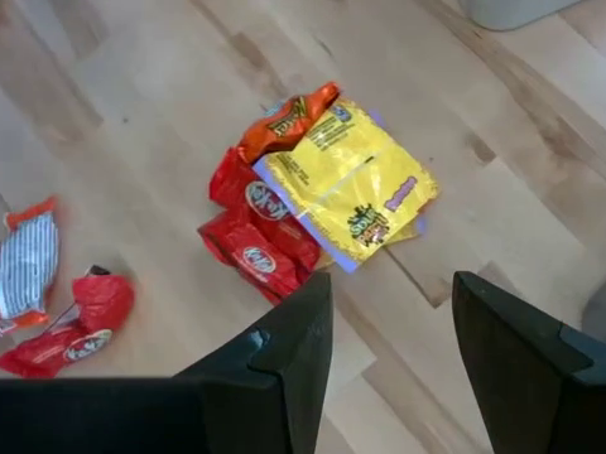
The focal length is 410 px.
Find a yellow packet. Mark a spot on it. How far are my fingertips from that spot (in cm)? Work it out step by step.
Where the fingertips would meet: pixel (403, 295), depth ~ 10.9 cm
Yellow packet: pixel (354, 187), depth ~ 22.9 cm
Forward = object depth - fingertip depth = 22.9 - 10.9 = 12.0 cm
Right of the fingertips ~ -1.6 cm
Down from the fingertips ~ -4.0 cm
Distance = sqrt(forward**2 + right**2 + down**2) = sqrt(12.0**2 + (-1.6)**2 + (-4.0)**2) = 12.7 cm
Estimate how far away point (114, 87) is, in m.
0.28
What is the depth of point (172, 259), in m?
0.26
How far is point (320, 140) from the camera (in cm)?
23.1
